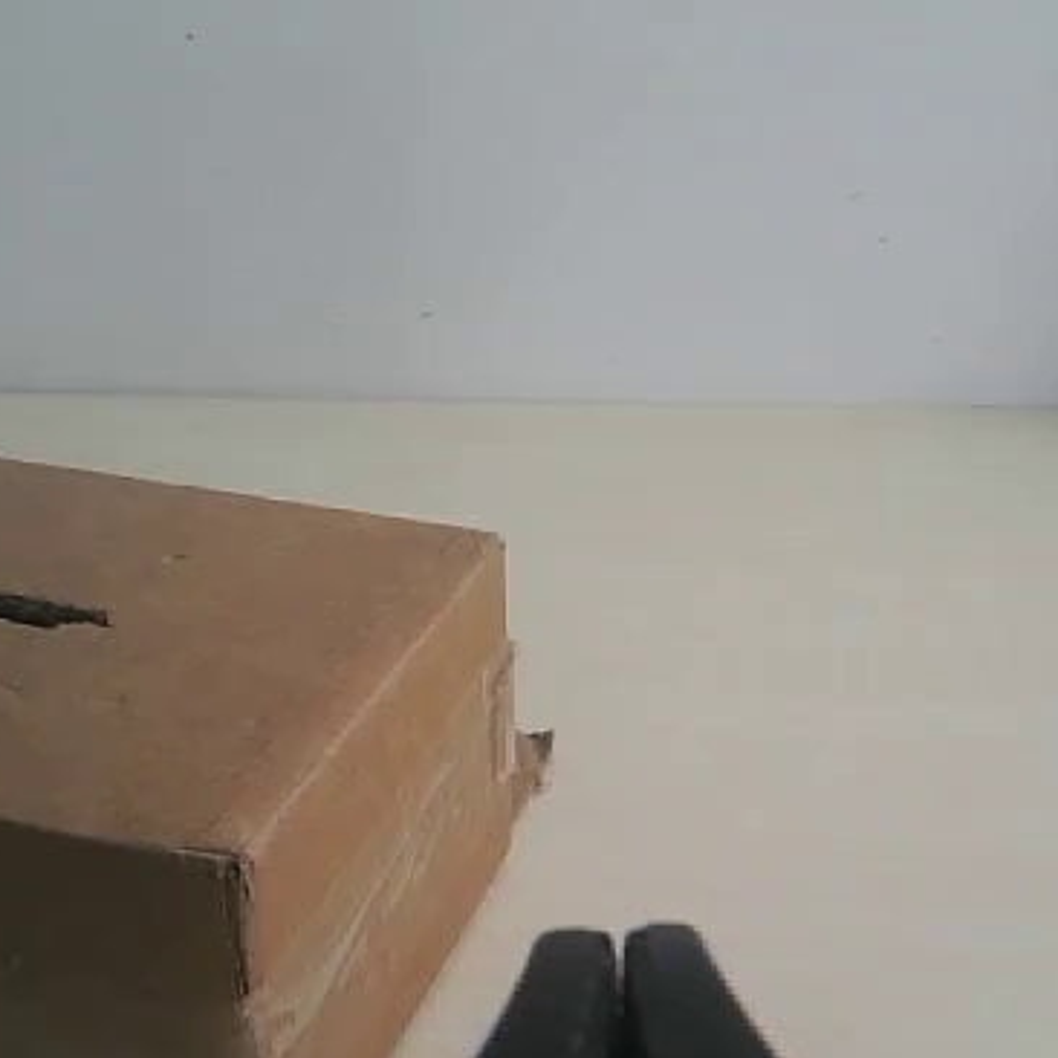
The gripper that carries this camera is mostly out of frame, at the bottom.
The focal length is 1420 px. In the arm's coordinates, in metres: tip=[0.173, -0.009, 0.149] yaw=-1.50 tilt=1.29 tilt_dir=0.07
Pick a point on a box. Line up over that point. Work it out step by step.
Box: at (56, 839)
Spot straight below the gripper: below the picture
Offset right in the picture ≈ -0.099 m
Offset up in the picture ≈ 0.114 m
Picture right, in the arm's axes = (cos(yaw), sin(yaw)) = (cos(-1.50), sin(-1.50)) = (0.071, -0.997)
Picture up, in the arm's axes = (-sin(yaw), cos(yaw)) = (0.997, 0.071)
Move = offset right × picture right + offset up × picture up = -0.099 × (0.071, -0.997) + 0.114 × (0.997, 0.071) = (0.107, 0.107) m
New position = tip + move = (0.173, -0.009) + (0.107, 0.107) = (0.280, 0.098) m
Distance to move = √(0.107² + 0.107²) = 0.151 m
Lined up already (within 0.02 m)? 0.151 ≥ 0.02, so no
